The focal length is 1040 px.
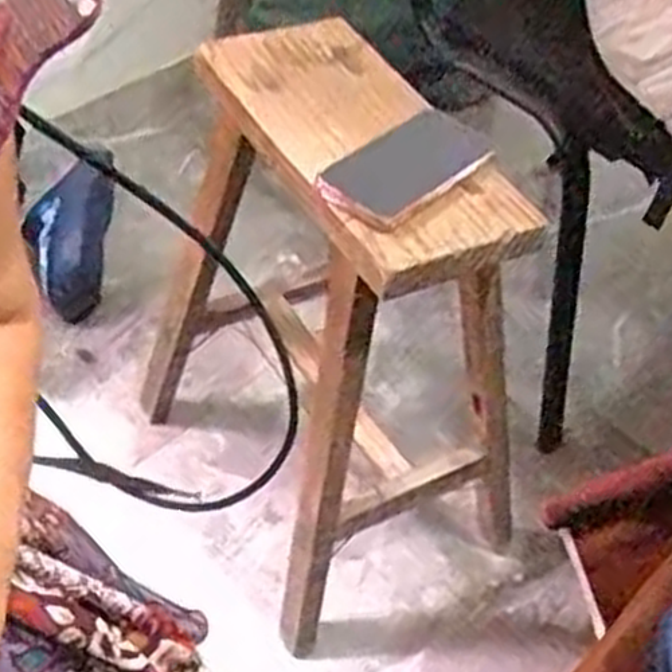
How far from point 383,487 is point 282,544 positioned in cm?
21.1

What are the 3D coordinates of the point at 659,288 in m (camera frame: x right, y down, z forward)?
(0.584, -0.085, 1.881)

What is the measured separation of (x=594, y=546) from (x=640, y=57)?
28.41 inches

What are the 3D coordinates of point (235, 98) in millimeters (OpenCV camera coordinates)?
(-93, -219, 975)

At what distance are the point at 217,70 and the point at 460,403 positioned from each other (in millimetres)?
604

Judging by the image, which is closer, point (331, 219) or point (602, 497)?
point (602, 497)

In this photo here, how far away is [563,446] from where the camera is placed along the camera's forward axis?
4.494ft

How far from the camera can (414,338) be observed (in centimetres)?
151.5

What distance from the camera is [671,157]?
110.4cm

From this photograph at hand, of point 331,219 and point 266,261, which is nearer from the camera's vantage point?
point 331,219

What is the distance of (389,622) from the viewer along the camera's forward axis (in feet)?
3.80

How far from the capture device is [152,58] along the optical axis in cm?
204.9

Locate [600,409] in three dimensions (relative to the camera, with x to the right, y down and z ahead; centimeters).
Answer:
(37.3, 10.4, 145.9)

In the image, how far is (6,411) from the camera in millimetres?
388

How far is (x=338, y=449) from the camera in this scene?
98.7 cm

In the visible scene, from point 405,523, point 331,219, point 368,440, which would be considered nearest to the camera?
point 331,219

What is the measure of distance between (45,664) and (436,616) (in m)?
0.78

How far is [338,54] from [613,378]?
695 millimetres

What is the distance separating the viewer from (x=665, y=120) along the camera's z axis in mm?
1099

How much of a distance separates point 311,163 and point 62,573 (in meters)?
0.50

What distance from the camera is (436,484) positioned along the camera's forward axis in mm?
1108

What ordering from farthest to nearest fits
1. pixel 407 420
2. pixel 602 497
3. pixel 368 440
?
pixel 407 420, pixel 368 440, pixel 602 497

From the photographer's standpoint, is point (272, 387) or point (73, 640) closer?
point (73, 640)
